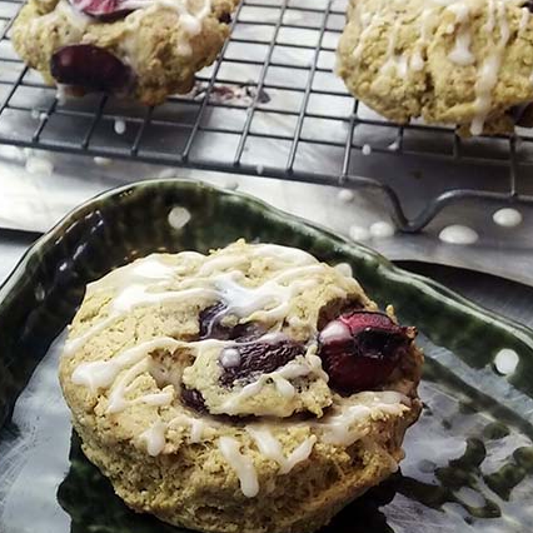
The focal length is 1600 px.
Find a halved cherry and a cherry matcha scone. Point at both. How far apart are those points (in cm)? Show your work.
Halved cherry: pixel (362, 349), depth ≈ 33.6 cm
Cherry matcha scone: pixel (239, 389), depth ≈ 33.2 cm
Difference in the image plane ≈ 2.8 cm
Depth difference = 33.6 - 33.2 = 0.4 cm
Distance = √(difference in the image plane² + depth difference²) = √(2.8² + 0.4²) = 2.8 cm
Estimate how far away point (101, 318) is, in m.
0.356
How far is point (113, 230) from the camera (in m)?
0.401
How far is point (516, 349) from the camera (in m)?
0.362
